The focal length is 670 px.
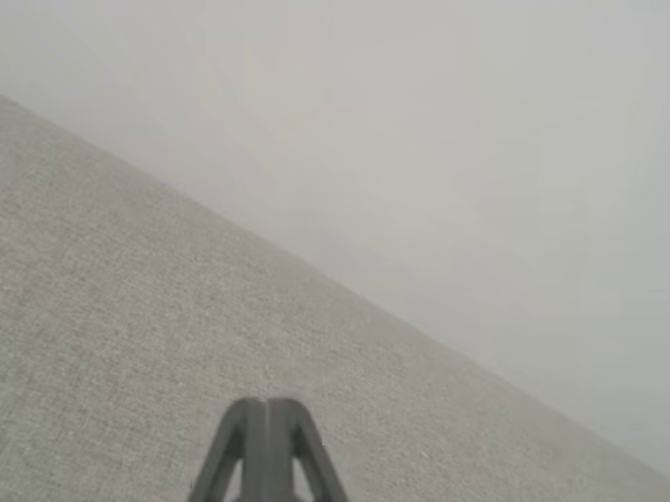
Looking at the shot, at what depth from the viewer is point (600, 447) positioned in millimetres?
504

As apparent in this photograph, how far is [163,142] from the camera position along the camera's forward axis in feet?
2.098

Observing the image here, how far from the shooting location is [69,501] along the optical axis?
0.201 metres

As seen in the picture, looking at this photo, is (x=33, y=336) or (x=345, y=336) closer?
(x=33, y=336)

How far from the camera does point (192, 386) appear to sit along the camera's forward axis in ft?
0.908

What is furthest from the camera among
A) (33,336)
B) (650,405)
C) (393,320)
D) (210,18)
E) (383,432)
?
(650,405)

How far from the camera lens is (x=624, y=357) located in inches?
29.83

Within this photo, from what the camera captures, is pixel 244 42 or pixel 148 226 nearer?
pixel 148 226

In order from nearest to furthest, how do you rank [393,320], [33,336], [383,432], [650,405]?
[33,336]
[383,432]
[393,320]
[650,405]

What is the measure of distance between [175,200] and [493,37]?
329mm

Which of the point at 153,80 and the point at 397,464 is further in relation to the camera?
the point at 153,80

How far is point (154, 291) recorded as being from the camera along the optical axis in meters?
0.320

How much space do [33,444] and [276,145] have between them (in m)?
0.466

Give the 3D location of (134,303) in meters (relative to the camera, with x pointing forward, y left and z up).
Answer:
(0.303, 0.094, -0.024)

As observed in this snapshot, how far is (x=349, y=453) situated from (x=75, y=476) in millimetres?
130

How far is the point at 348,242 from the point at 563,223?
0.214 meters

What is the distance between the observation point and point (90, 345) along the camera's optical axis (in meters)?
0.262

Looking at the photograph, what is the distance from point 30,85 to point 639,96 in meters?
0.559

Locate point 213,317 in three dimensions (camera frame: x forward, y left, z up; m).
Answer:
(0.329, 0.061, -0.033)

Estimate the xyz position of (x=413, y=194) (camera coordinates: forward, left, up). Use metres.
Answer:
(0.669, -0.075, 0.056)

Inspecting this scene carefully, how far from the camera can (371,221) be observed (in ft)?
2.233

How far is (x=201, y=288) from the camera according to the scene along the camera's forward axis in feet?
1.134

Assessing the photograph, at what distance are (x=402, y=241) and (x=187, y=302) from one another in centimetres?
39.1
